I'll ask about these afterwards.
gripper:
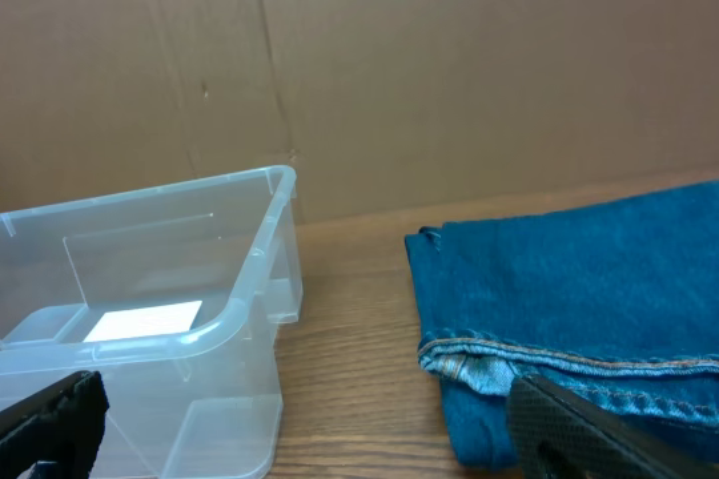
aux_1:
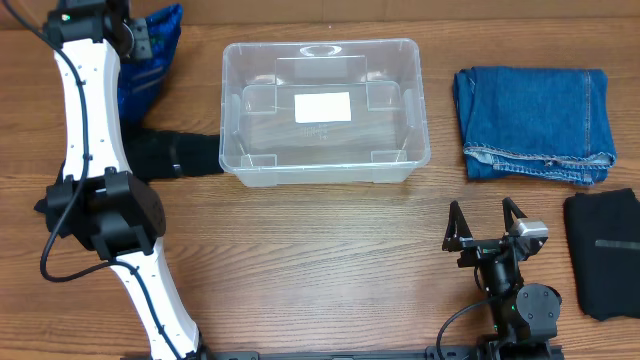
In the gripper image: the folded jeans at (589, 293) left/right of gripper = right
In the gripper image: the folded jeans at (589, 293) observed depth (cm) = 31.2
